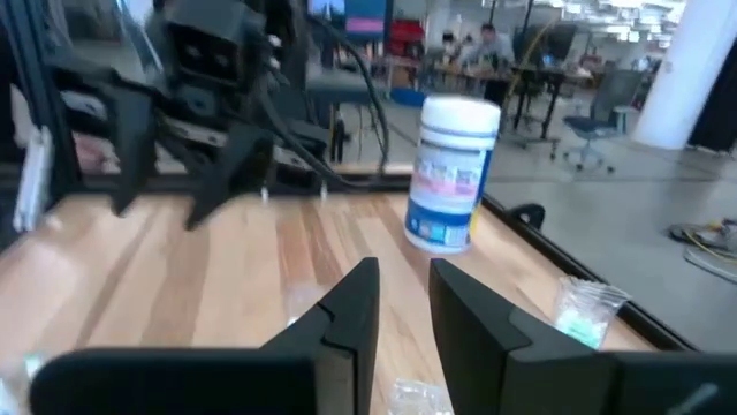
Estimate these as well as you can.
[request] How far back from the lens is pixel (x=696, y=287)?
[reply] 2.3 m
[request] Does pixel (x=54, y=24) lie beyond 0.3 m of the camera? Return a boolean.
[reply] true
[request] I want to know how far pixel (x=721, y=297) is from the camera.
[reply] 2.2 m
